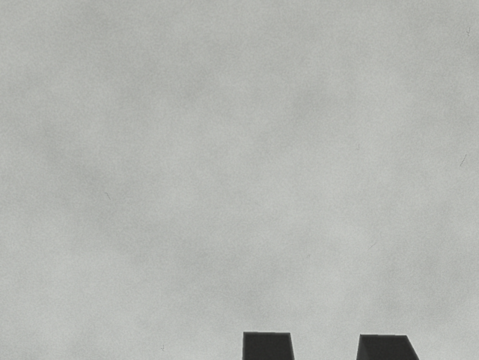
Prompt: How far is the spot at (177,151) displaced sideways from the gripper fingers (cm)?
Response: left: 4.5 cm

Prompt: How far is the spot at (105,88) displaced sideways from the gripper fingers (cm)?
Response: left: 7.5 cm

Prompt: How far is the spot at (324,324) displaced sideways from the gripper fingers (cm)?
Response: right: 2.7 cm

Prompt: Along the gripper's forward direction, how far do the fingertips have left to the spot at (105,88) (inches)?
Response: about 4.5 in

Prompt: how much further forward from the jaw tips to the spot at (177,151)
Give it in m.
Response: about 0.117 m

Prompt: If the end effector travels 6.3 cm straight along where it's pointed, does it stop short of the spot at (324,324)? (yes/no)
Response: yes

